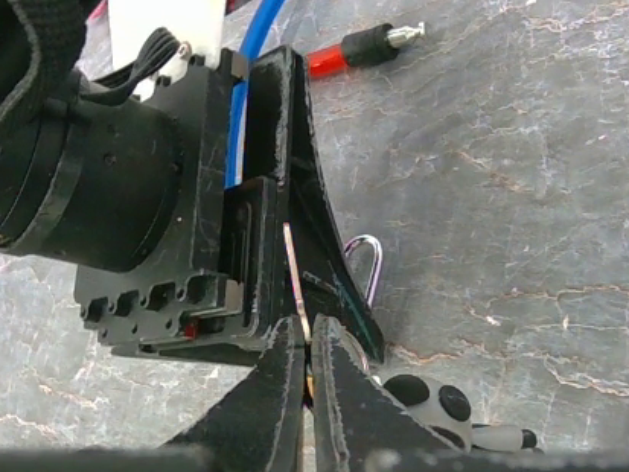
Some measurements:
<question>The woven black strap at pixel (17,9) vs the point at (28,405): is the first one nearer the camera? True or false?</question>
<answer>True.</answer>
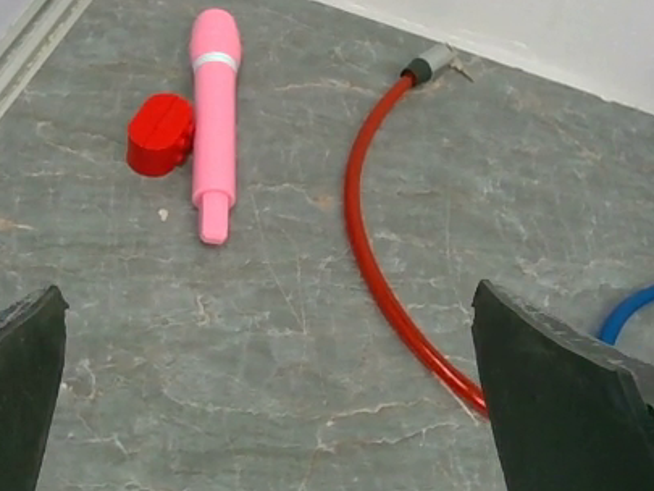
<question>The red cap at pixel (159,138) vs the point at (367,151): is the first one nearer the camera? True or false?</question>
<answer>True.</answer>
